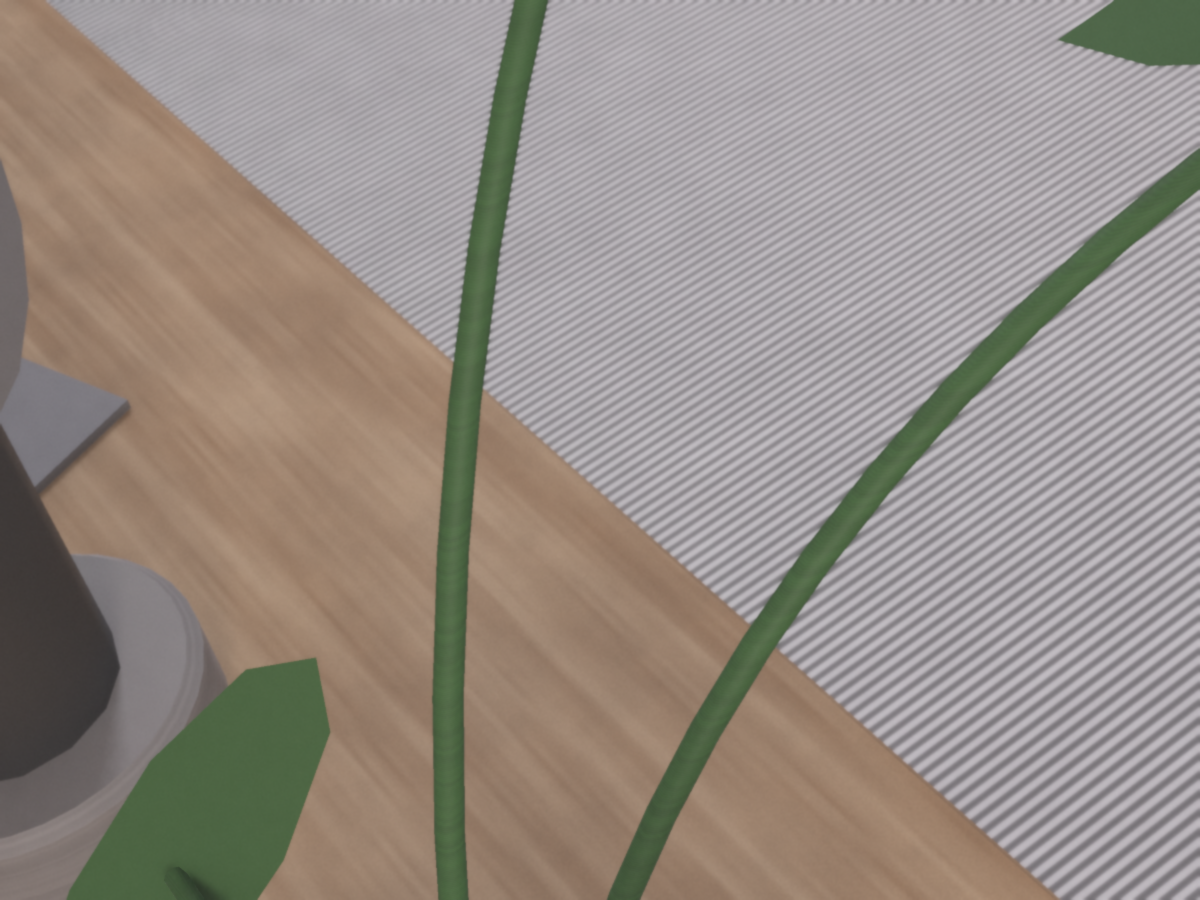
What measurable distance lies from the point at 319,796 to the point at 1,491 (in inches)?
5.18

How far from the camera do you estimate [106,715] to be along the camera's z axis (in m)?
0.61

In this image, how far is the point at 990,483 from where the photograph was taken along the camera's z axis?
69.39 inches

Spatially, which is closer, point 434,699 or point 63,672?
point 434,699

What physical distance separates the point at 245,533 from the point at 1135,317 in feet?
4.28

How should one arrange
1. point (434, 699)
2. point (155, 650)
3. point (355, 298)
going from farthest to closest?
1. point (355, 298)
2. point (155, 650)
3. point (434, 699)

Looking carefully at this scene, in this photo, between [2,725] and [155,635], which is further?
[155,635]

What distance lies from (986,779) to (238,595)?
97.2 cm

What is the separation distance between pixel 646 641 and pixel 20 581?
0.599 feet

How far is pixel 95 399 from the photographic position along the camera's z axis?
768 millimetres

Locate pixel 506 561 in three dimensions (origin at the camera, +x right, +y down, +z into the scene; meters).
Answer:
(-0.029, 0.035, 0.676)

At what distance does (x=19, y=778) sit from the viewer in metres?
0.60

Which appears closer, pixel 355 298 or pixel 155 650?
pixel 155 650

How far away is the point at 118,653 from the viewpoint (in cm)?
63.1

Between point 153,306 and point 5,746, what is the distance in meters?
0.25

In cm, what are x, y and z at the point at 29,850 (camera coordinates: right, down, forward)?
(-15.6, 11.0, 58.9)

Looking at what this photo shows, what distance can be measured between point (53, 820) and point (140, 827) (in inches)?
9.16

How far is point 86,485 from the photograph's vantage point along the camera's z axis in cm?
74.1

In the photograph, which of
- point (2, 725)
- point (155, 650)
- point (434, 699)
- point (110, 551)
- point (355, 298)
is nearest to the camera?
point (434, 699)

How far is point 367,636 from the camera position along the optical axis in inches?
26.18

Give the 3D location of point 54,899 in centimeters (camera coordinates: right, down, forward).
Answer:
(-15.3, 12.6, 60.4)

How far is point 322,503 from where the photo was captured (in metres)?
0.71

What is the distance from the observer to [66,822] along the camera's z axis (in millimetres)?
591
